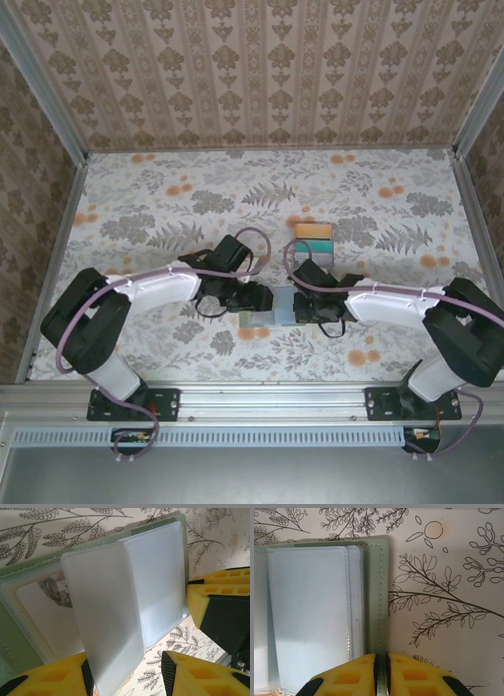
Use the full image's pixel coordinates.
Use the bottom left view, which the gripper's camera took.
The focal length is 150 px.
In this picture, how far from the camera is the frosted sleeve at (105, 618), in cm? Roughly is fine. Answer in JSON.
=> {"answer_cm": 10}
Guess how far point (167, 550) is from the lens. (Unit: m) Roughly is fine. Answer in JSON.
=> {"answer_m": 0.13}
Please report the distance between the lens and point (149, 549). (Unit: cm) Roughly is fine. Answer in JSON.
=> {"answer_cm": 12}
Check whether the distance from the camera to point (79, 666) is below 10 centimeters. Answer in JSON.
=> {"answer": true}
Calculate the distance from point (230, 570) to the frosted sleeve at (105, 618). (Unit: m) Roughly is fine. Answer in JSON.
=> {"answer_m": 0.13}
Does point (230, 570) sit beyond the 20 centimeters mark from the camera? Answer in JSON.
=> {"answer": false}
